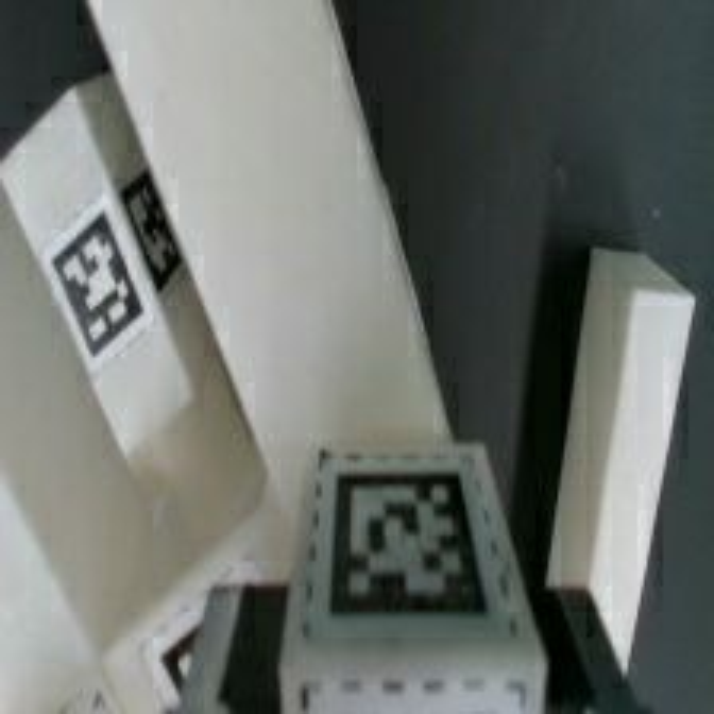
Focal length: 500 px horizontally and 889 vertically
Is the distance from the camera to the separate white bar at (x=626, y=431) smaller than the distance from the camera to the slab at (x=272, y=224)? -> no
